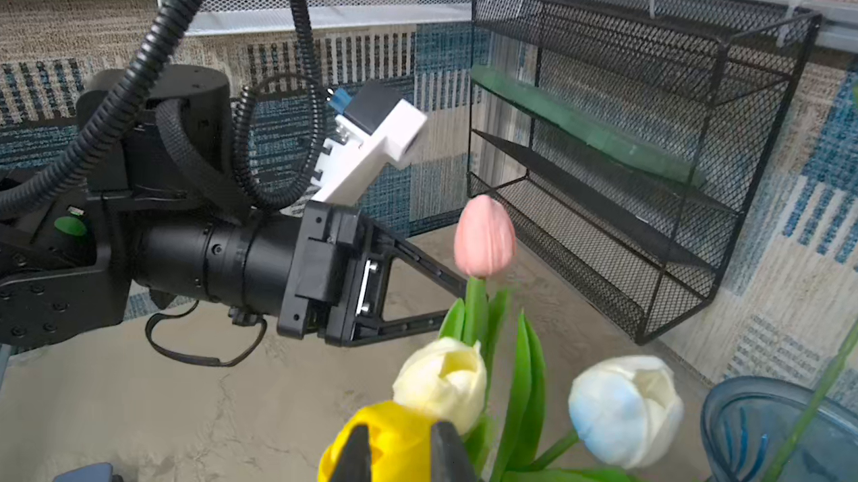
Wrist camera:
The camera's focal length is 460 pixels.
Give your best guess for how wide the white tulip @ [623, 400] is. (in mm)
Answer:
38 mm
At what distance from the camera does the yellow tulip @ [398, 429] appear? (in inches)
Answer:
5.4 in
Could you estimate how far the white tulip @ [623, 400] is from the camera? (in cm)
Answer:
16.0 cm
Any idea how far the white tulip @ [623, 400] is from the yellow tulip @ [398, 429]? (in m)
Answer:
0.082 m
